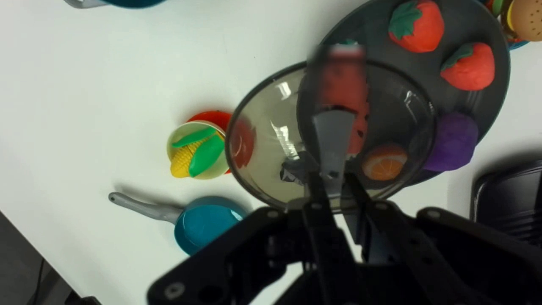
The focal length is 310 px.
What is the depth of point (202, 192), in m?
0.463
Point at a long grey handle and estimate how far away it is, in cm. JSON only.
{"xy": [164, 213], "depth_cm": 45.6}
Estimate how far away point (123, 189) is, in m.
0.456
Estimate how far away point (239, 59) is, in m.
0.369
